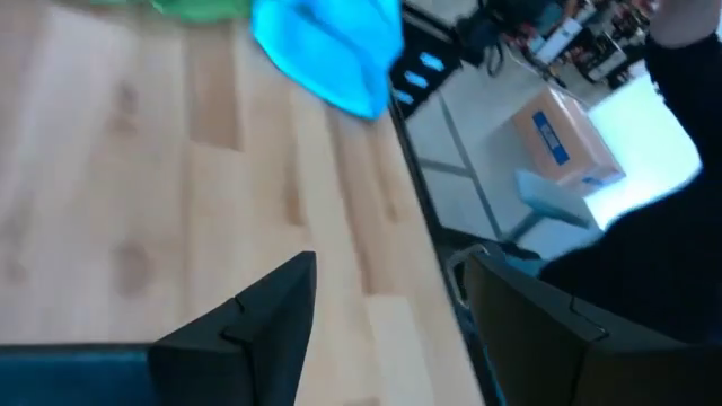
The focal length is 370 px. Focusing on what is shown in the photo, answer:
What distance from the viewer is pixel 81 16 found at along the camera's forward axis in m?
0.27

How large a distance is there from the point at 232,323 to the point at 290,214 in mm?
224

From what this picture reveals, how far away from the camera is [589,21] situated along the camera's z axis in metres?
4.21

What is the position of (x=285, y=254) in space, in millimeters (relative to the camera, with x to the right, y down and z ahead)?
(-56, 34, 264)

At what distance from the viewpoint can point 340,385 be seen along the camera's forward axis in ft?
0.78

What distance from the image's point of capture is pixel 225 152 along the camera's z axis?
0.28 m

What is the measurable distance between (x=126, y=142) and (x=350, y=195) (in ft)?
0.57

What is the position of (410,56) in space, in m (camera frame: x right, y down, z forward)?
(0.079, -0.255, 0.621)

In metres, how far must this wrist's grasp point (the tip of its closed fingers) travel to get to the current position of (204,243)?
0.17

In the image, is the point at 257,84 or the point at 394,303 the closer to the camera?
the point at 394,303

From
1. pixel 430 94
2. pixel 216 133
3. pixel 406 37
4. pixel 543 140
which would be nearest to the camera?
pixel 216 133

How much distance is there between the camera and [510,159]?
8.629 feet

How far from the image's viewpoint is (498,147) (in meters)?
2.63

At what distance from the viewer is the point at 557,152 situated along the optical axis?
8.551 feet

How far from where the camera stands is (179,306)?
20.9 cm

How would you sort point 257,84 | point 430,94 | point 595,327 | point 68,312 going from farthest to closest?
1. point 430,94
2. point 257,84
3. point 68,312
4. point 595,327

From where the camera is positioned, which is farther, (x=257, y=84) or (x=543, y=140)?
(x=543, y=140)

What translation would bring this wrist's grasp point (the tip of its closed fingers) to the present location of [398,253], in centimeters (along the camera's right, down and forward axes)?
(2.1, 2.3, 21.9)

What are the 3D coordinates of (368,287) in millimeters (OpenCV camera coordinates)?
(4, 64, 290)

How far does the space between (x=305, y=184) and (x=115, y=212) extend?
13.7 cm

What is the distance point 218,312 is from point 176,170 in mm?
213

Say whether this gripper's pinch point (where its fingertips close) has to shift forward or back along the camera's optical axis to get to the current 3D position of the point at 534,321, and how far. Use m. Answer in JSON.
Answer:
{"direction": "back", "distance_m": 0.037}

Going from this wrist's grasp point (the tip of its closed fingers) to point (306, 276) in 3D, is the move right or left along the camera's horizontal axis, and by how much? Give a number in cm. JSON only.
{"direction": "left", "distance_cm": 2.4}

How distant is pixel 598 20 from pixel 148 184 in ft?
17.45

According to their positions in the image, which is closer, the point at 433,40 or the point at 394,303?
the point at 394,303

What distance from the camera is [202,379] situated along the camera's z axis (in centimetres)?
4.4

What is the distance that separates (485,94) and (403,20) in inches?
108.32
